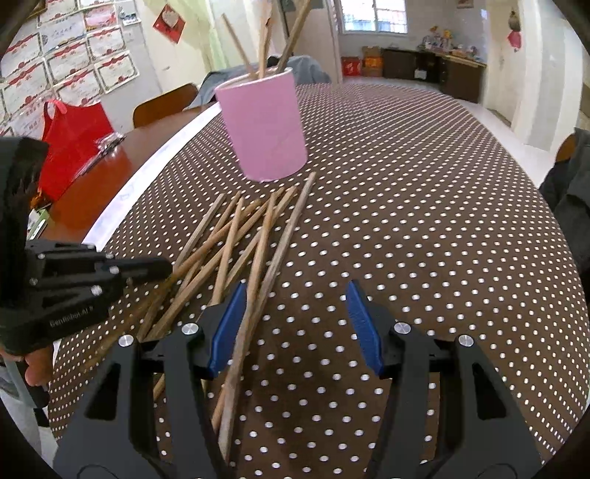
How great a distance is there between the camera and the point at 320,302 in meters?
0.147

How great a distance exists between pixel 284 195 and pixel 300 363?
157mm

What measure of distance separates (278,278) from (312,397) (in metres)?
0.088

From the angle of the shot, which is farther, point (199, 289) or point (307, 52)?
point (307, 52)

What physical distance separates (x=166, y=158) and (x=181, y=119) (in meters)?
0.288

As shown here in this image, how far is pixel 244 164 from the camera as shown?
245mm

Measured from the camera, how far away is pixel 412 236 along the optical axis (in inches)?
6.78

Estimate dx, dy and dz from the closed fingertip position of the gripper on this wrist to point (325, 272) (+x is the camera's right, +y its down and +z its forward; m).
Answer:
(0.020, -0.004, 0.034)

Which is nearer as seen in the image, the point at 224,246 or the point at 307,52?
the point at 224,246

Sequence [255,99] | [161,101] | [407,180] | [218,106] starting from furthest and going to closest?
1. [161,101]
2. [218,106]
3. [407,180]
4. [255,99]

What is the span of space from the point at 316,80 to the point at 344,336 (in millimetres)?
688

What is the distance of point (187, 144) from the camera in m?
0.387

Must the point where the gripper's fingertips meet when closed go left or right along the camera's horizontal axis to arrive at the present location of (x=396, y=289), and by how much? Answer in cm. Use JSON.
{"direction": "right", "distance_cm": 6.9}

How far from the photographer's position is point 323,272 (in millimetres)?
163

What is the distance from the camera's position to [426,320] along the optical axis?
4.86 inches

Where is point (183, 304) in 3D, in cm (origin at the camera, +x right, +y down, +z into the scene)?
(-8.3, 5.6, 14.6)

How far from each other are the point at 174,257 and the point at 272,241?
0.097m

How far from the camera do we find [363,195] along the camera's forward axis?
214mm

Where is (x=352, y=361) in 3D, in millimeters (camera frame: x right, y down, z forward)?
(34, 80, 116)

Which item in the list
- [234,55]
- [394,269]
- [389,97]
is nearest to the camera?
[394,269]

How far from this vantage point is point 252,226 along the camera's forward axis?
0.200m

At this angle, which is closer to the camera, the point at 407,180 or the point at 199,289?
the point at 199,289

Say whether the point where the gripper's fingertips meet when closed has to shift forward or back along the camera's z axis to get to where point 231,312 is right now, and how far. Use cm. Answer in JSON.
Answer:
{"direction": "back", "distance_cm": 3.9}

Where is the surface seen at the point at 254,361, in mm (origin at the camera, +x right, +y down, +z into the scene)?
(-26, 85, 125)

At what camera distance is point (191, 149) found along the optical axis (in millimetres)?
367

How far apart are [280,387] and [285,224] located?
0.431ft

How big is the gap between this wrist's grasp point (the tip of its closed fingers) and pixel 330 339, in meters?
0.039
